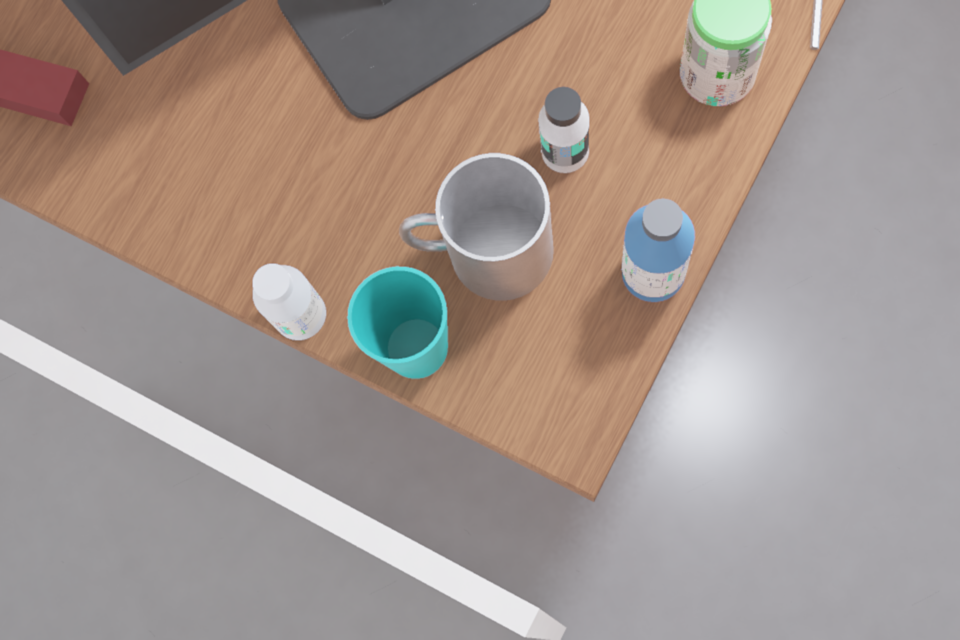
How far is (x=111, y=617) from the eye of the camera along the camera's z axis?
1770mm

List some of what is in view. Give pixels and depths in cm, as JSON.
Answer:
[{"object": "jar", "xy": [724, 48], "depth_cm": 98.1}, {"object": "mug", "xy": [491, 225], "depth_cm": 107.0}]

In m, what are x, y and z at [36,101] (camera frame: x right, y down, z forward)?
(-0.406, -0.200, 1.114)

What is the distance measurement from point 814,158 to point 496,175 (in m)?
0.99

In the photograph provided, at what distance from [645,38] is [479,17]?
153 mm

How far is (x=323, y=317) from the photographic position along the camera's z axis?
1059mm

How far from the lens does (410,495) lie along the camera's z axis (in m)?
1.78

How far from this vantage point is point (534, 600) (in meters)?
1.72

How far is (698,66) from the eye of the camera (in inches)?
40.36

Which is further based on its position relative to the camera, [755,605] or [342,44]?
[755,605]

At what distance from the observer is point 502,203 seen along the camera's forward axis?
1.07 meters

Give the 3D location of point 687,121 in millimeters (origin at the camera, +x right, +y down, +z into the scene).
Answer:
(185, -177, 1084)

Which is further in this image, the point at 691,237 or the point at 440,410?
the point at 440,410

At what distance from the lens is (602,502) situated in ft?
5.75

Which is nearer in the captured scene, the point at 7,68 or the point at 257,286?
the point at 257,286

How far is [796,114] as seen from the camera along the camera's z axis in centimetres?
187.8

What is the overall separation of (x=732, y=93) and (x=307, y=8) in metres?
0.40

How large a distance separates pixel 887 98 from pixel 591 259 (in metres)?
1.01
